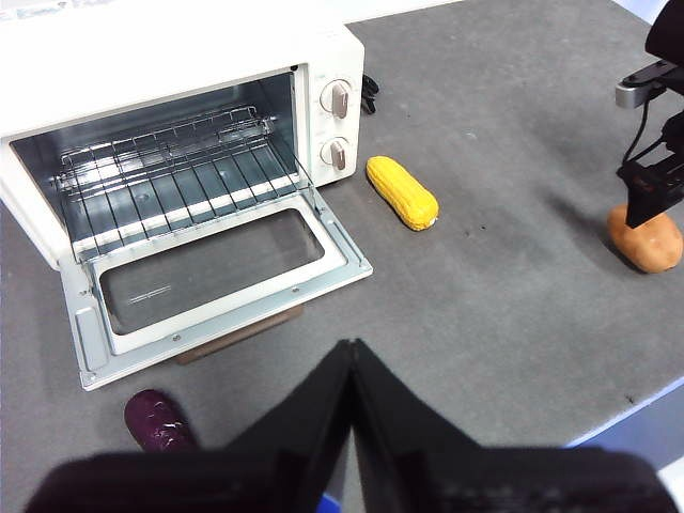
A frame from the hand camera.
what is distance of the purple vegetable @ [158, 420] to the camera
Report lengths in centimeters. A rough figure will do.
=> 42 centimeters
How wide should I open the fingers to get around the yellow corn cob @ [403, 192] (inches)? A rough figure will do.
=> 2 inches
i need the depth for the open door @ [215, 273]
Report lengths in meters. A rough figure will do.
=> 0.56 meters
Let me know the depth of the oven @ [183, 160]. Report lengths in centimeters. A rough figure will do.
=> 62 centimeters
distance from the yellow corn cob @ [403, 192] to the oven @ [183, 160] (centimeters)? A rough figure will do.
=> 28 centimeters
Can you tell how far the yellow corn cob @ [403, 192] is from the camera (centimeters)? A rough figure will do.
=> 60 centimeters
